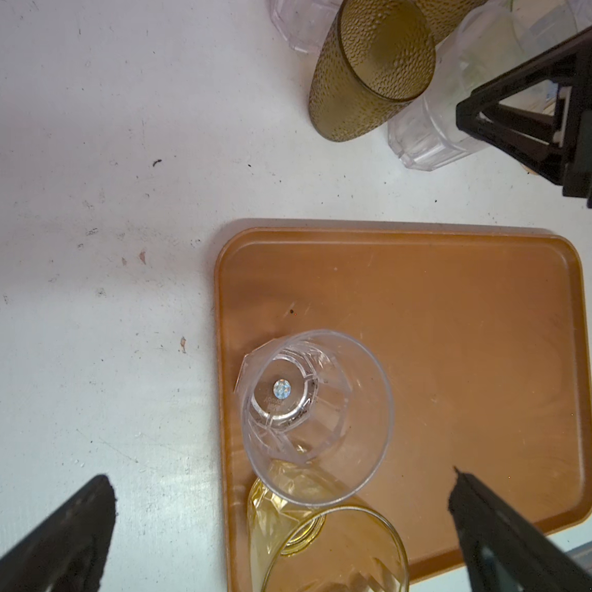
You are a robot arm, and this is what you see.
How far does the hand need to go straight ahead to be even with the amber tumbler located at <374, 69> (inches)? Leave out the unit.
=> 7.7
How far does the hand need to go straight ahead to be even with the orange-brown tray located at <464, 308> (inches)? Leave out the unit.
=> 8.8
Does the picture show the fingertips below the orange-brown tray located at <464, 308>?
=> yes
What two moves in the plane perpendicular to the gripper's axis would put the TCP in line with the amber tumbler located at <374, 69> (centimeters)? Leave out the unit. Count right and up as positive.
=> [6.1, 11.1]
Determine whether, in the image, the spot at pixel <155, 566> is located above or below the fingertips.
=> below
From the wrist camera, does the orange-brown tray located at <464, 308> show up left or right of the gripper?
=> right
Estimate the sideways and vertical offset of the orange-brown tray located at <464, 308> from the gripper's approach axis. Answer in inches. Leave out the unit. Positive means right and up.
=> [6.8, -2.6]
